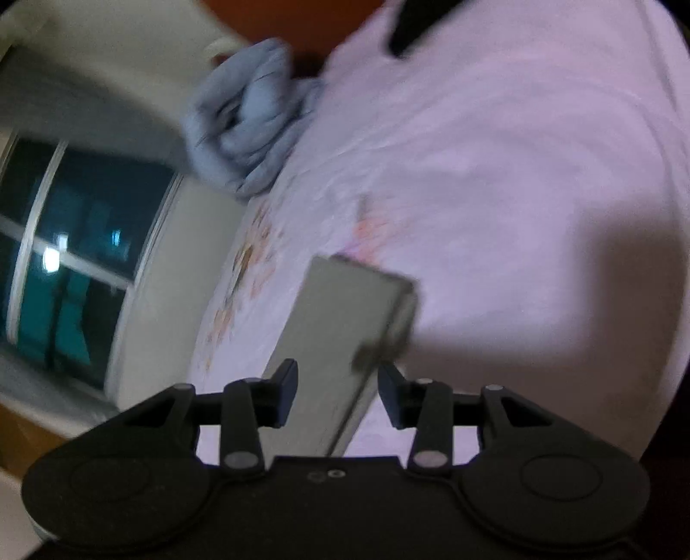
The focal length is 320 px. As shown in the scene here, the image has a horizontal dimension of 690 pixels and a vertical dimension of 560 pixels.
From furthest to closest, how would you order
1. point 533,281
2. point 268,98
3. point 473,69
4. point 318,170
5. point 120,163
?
point 120,163, point 268,98, point 318,170, point 473,69, point 533,281

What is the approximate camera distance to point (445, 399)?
0.09 meters

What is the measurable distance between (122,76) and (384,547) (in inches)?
90.34

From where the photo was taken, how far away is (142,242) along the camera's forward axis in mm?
1627

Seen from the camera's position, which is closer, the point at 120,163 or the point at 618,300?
the point at 618,300

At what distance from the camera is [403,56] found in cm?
35.7

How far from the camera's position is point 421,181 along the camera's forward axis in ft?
0.74

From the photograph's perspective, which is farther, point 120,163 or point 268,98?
point 120,163

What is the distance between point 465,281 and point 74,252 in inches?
84.67

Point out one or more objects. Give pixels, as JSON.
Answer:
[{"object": "pants", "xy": [345, 328]}, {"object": "window", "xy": [65, 267]}]

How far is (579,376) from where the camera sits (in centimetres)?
9.2

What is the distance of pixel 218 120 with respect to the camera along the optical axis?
0.75m

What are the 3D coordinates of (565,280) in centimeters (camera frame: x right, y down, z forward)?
(9.2, -0.6, 10.9)

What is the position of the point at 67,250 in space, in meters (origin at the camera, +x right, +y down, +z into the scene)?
(-1.683, -0.276, 1.434)

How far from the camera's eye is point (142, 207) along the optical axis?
158.9 cm

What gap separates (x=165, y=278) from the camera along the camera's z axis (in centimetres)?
166.2

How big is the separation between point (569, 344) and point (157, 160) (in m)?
1.91

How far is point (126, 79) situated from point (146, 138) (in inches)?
20.80
